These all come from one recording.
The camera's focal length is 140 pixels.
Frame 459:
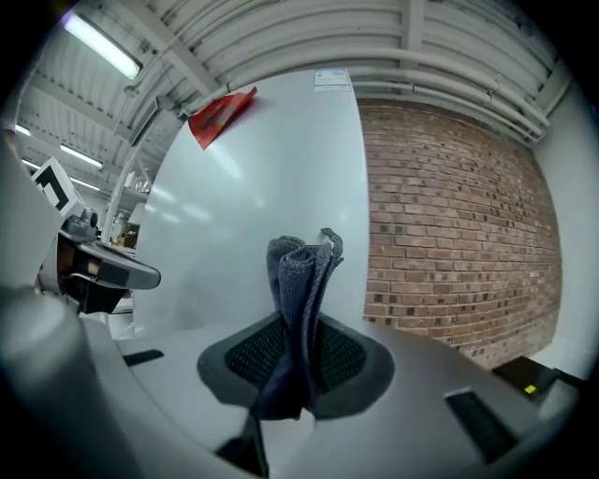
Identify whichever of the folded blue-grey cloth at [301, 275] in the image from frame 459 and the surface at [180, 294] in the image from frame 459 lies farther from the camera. The surface at [180, 294] in the image from frame 459
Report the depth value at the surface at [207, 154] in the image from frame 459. ~20.4 cm
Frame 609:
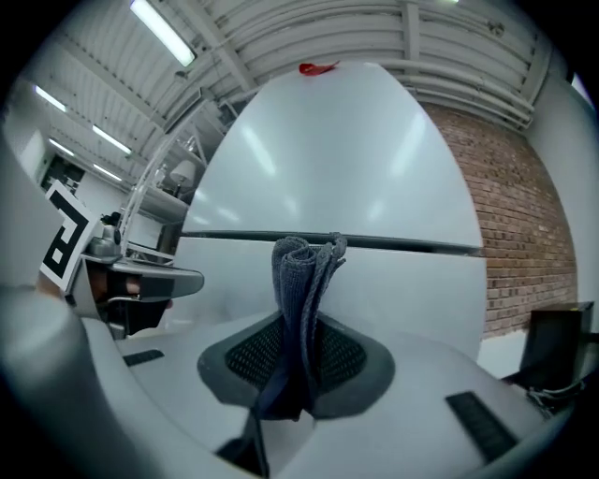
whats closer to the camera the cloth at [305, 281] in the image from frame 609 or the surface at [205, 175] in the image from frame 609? The cloth at [305, 281] in the image from frame 609
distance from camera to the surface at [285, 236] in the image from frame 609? ~16.9 cm
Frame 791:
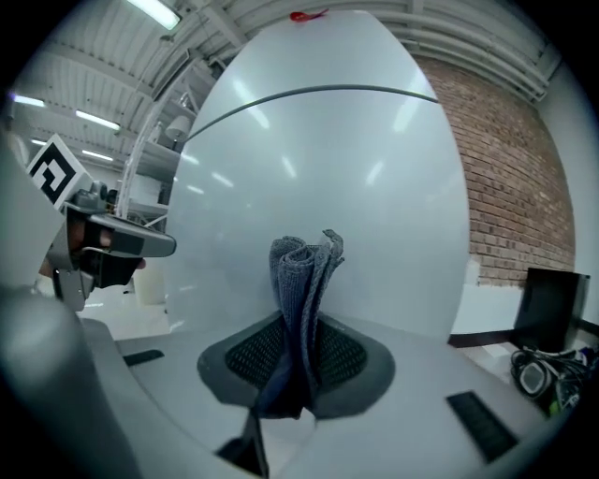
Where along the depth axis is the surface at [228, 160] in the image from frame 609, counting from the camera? ~28.1 cm
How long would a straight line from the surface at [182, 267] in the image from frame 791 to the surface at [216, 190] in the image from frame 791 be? ~17.2 cm
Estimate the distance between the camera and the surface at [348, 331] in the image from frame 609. ~7.0 cm
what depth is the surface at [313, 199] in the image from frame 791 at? ~14.7 cm
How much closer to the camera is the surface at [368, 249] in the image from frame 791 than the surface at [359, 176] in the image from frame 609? 3.3 cm
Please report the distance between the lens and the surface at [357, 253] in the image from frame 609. ~13.7 cm
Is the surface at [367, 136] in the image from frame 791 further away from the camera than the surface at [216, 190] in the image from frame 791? No
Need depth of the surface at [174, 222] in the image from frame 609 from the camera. ~141.0 cm
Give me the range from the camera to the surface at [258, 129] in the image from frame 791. ~17.1 cm
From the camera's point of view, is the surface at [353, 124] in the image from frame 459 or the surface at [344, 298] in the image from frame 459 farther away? The surface at [353, 124] in the image from frame 459
